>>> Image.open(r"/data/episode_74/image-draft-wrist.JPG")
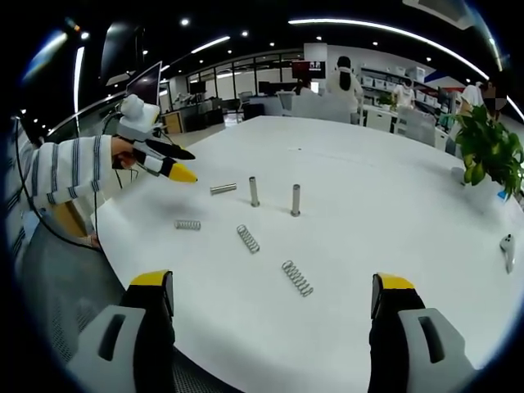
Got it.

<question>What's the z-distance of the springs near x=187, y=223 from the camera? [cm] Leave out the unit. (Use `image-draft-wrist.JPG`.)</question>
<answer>29.4</answer>
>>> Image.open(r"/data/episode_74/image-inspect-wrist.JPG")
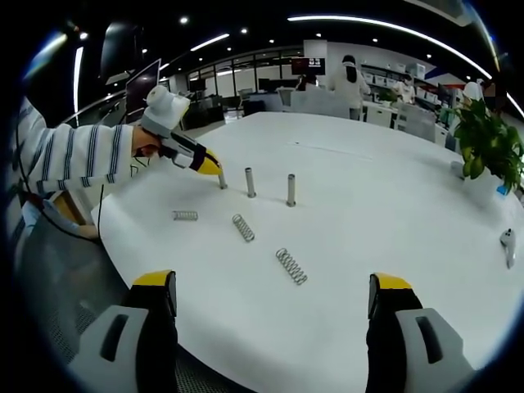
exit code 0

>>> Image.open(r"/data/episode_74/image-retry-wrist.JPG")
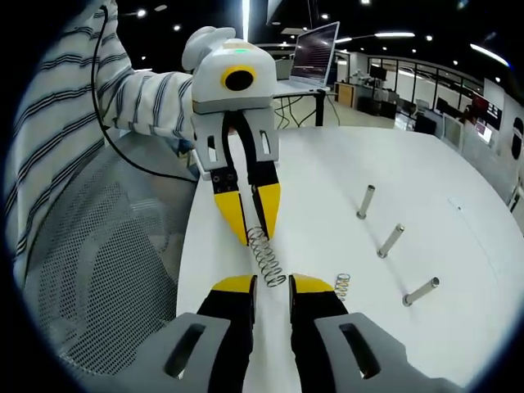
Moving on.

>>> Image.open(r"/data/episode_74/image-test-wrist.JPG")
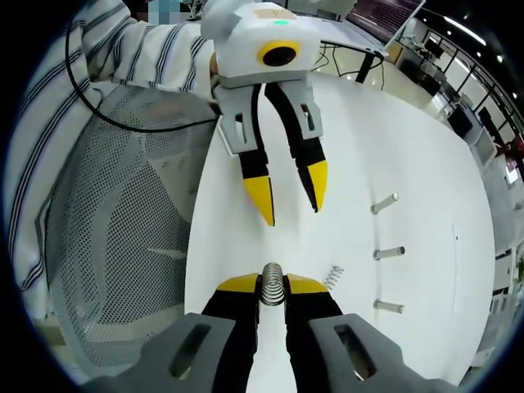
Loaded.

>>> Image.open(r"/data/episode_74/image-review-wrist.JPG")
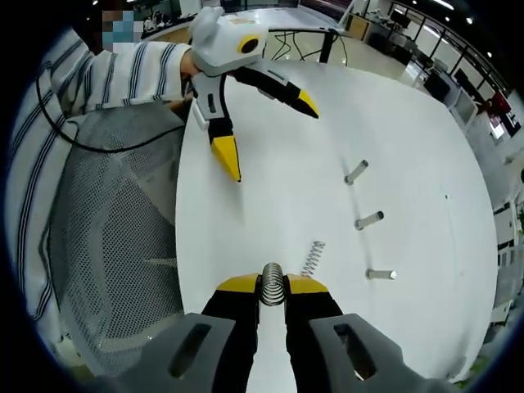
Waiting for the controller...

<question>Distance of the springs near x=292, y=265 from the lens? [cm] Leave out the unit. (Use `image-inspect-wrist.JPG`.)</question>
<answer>21.1</answer>
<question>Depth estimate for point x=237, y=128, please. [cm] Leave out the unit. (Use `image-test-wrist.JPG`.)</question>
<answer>13.1</answer>
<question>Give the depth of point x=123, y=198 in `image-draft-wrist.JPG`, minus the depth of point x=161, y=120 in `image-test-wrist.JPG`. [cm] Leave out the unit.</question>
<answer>18.9</answer>
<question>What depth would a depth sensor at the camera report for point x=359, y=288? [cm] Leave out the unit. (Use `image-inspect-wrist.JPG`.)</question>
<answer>17.2</answer>
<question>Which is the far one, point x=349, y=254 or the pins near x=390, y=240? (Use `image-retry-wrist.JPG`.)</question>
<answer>point x=349, y=254</answer>
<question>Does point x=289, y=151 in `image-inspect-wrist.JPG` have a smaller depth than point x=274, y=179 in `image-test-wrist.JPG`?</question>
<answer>no</answer>
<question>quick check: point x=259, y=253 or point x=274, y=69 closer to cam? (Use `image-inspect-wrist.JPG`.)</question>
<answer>point x=259, y=253</answer>
